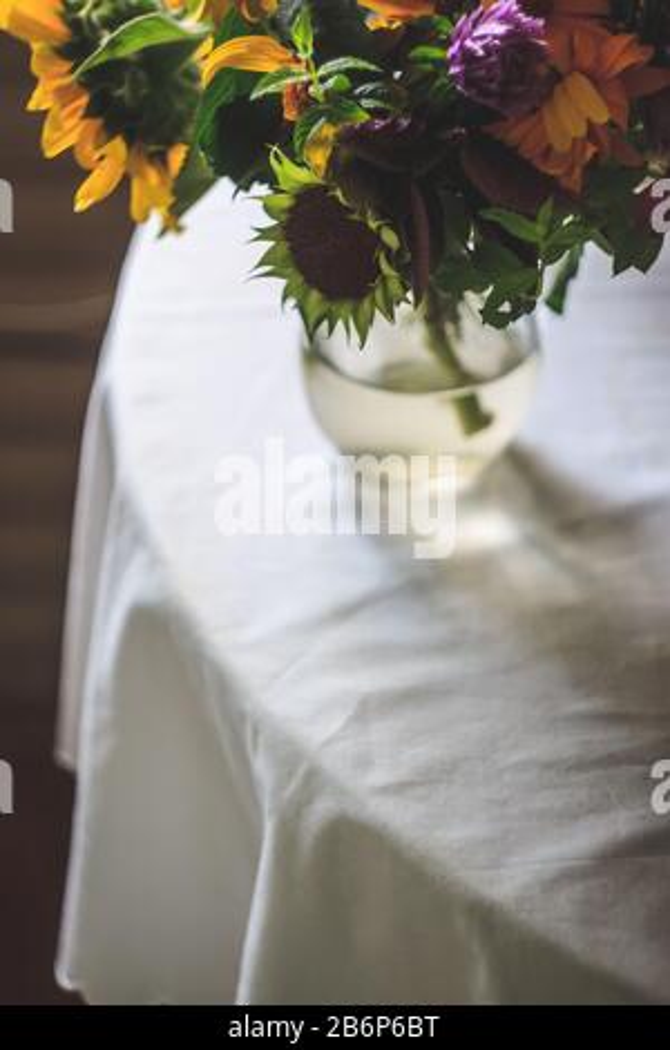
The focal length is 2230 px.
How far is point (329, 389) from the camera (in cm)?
149.7
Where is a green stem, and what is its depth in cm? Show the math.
Position in the image: (454, 365)
Endpoints: (427, 293), (479, 432)
Size in the image = √((479 − 427)² + (432 − 293)²) = 148 px
True size ≈ 9.8 cm
Distance from the camera = focal length × true size / size in the image = 2230 × 9.8 / 148 = 147.7 cm
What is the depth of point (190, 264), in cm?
172.5
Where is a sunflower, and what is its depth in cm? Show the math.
Position in the image: (329, 253)
Endpoints: (273, 155), (389, 320)
Size in the image = √((389 − 273)² + (320 − 155)²) = 202 px
True size ≈ 11.6 cm
Distance from the camera = focal length × true size / size in the image = 2230 × 11.6 / 202 = 128.1 cm
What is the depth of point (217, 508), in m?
1.55
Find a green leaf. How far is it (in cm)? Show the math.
Position in the image: (144, 39)
Endpoints: (79, 65), (202, 27)
Size in the image = √((202 − 79)² + (65 − 27)²) = 129 px
True size ≈ 7.6 cm
Distance from the camera = focal length × true size / size in the image = 2230 × 7.6 / 129 = 131.4 cm
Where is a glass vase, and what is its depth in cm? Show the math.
Position in the image: (425, 387)
Endpoints: (307, 389), (534, 385)
Size in the image = √((534 − 307)² + (389 − 385)²) = 227 px
True size ≈ 15.2 cm
Distance from the camera = focal length × true size / size in the image = 2230 × 15.2 / 227 = 149.3 cm
